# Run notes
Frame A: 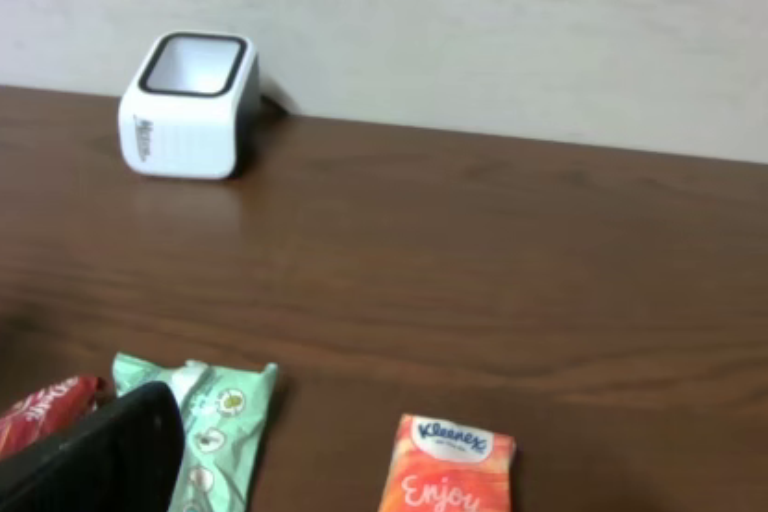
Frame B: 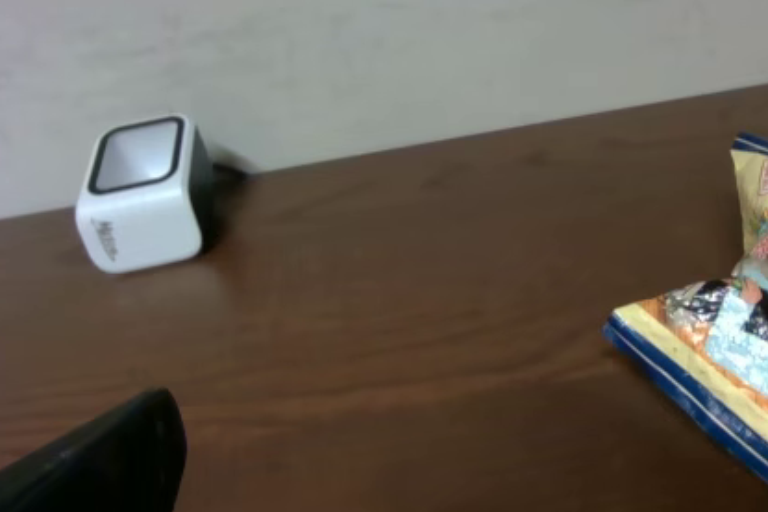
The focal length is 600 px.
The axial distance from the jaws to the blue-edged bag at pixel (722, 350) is 13.4 centimeters.
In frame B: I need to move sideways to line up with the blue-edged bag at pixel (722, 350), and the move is 10.3 centimeters right.
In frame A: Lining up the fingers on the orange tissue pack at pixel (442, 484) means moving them 1.2 centimeters left and 11.4 centimeters down.
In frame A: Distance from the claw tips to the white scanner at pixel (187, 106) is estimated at 43.1 centimeters.
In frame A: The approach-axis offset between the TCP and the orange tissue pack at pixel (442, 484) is 9.2 centimeters.
